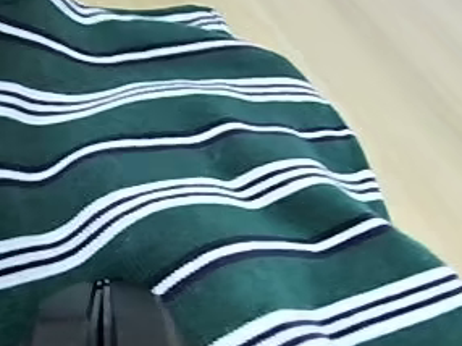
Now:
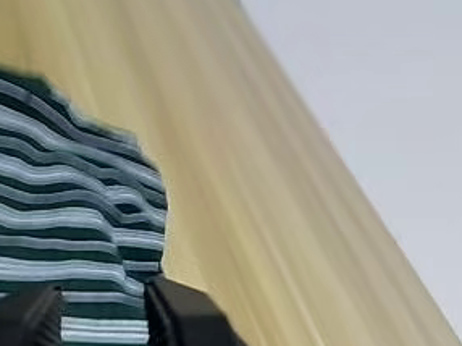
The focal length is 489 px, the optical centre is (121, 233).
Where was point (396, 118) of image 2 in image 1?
out of view
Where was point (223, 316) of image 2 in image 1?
on the gripper
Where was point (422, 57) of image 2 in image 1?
out of view
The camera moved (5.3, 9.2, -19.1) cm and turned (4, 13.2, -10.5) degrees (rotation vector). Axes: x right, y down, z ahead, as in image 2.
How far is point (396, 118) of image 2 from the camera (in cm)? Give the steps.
Same point in image 1: out of view, so can't triangulate
Estimated depth ≈ 65.5 cm
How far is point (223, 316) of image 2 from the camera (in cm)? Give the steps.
Same point in image 1: it moves with the camera, so can't triangulate
Estimated depth ≈ 7.5 cm
